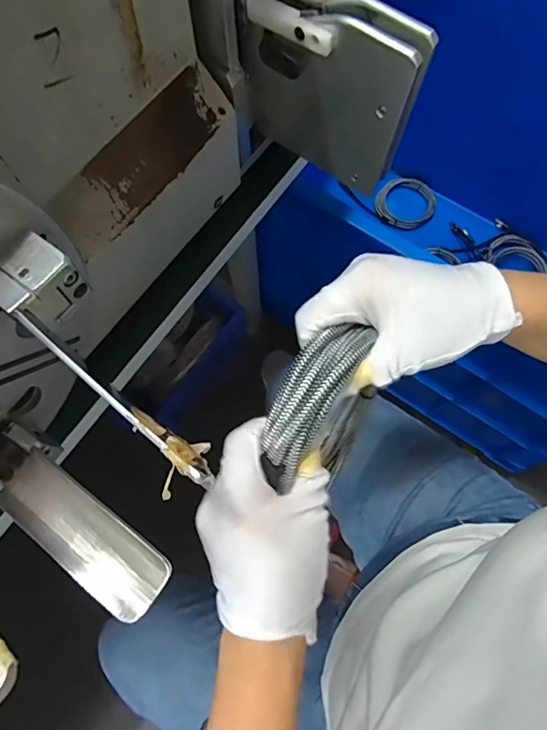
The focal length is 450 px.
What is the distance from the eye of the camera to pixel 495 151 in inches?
41.25

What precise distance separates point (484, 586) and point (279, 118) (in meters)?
0.328

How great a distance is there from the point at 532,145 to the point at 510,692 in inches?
43.85

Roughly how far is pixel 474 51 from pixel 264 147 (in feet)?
2.600

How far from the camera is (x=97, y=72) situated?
0.241m

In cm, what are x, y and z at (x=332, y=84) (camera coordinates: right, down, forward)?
(3.7, -17.4, 28.1)

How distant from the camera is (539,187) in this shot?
3.466 ft

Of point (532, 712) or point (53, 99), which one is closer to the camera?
point (532, 712)

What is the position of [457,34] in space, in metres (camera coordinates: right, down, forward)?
(0.360, -0.645, 0.883)

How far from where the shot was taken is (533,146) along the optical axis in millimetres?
988

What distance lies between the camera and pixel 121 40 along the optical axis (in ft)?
0.788

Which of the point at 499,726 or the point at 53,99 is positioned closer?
the point at 499,726

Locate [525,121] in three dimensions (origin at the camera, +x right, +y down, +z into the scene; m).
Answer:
(0.533, -0.515, 0.955)

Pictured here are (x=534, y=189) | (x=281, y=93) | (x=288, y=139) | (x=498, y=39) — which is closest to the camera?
(x=281, y=93)

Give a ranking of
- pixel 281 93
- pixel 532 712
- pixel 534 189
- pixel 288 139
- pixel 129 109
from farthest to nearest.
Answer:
1. pixel 534 189
2. pixel 288 139
3. pixel 281 93
4. pixel 129 109
5. pixel 532 712

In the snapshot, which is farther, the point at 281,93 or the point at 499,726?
the point at 281,93

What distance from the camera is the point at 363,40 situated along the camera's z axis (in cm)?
24.6

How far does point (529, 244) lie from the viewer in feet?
3.556

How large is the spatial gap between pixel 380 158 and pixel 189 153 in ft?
0.429

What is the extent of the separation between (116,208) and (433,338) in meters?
0.206

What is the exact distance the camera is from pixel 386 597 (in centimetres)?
34.0

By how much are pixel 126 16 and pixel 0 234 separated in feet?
0.471

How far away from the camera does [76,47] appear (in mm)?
223
